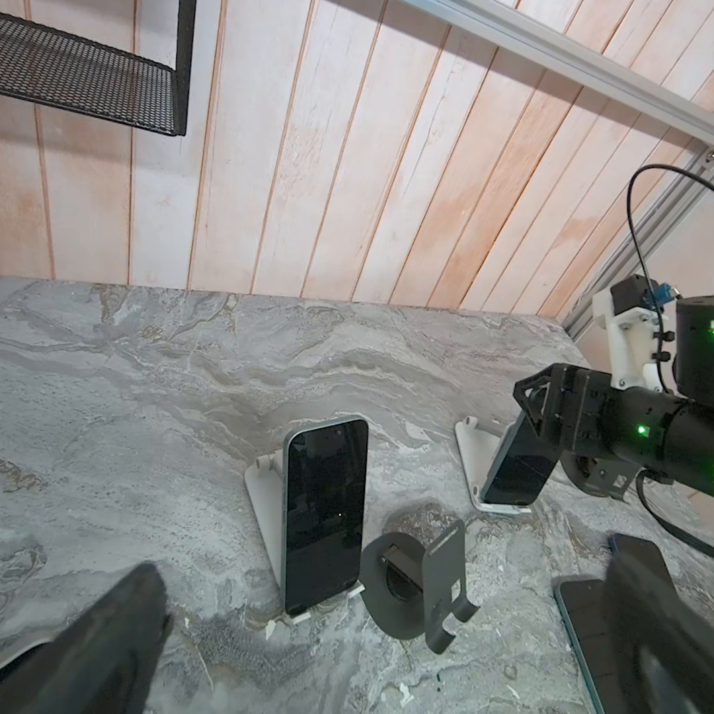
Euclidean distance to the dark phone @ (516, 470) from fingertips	16.5 in
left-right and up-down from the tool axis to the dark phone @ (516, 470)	right by 5.8 in, down by 9.9 in
